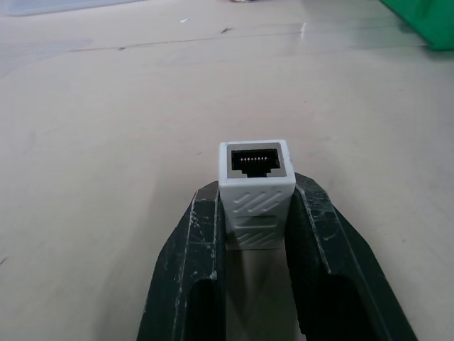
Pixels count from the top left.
Determine whether the white coupler @ (257, 190) is wider than 1 cm. True or false? Answer: true
Guess how far the white coupler @ (257, 190) is from the lens. Measure in centimeters. Answer: The white coupler @ (257, 190) sits about 7.7 cm away.
